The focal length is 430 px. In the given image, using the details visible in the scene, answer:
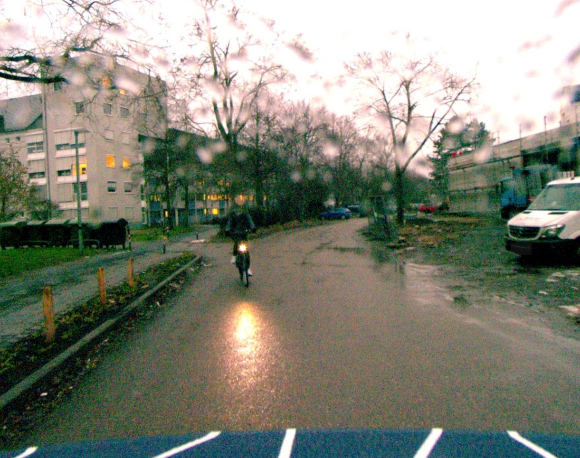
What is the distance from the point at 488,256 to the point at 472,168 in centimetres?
2672

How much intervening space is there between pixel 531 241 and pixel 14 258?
661 inches

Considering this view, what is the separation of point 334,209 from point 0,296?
4671 cm

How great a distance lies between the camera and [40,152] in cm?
5158

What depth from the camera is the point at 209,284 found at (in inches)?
403

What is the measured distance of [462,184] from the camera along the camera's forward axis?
39771mm

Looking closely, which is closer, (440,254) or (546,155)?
(440,254)

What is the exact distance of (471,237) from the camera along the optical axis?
19.4 m

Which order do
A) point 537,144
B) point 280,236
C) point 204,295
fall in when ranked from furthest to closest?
point 537,144, point 280,236, point 204,295

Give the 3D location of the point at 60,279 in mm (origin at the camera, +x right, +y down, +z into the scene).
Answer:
(-5443, 1176, 10353)

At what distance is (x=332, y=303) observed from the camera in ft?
26.1

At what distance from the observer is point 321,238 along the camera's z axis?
2280cm

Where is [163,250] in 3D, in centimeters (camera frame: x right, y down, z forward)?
(-562, 94, 1946)

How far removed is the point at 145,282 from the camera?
9.39m

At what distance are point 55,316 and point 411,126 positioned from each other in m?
21.5

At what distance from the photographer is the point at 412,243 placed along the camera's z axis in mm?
17866

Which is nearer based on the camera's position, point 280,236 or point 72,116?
point 280,236

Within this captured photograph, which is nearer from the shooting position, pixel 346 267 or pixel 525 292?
pixel 525 292

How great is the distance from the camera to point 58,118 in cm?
5048

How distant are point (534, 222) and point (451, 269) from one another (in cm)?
242

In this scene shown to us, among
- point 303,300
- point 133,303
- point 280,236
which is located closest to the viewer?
point 133,303

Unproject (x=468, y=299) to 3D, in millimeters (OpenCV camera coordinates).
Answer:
(3240, 1271, 7849)

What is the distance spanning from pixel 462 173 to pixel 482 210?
484cm
